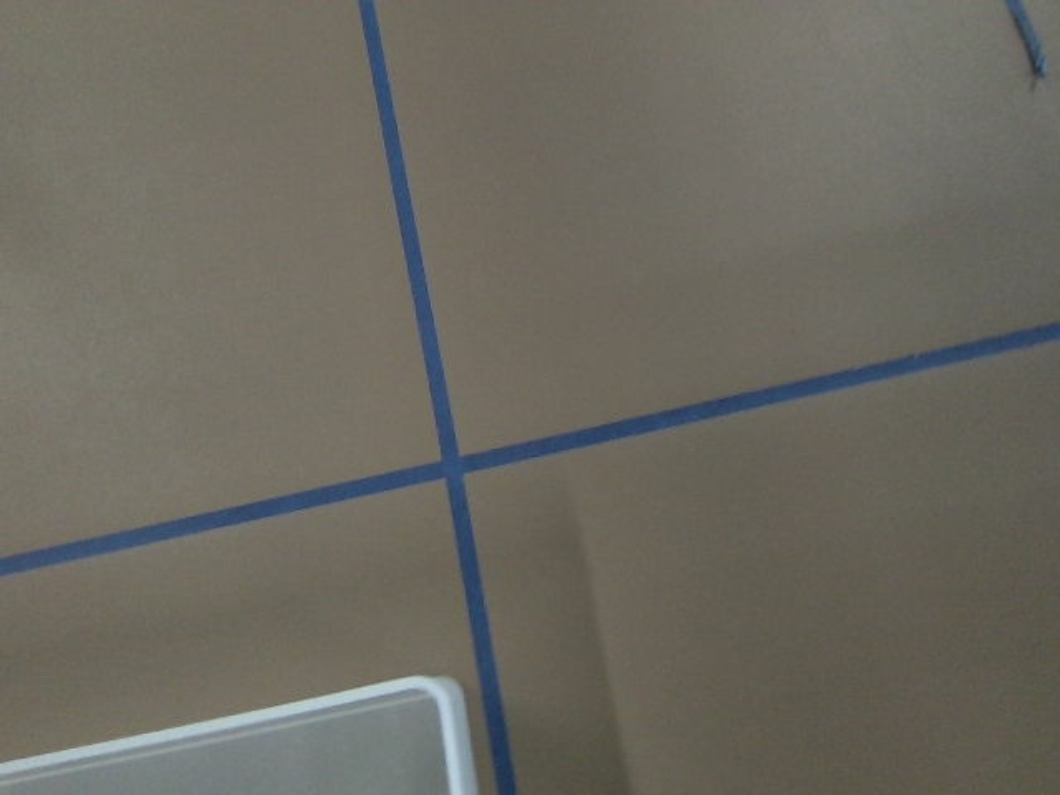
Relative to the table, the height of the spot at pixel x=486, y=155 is 0.0 centimetres.
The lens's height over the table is 40.5 centimetres.
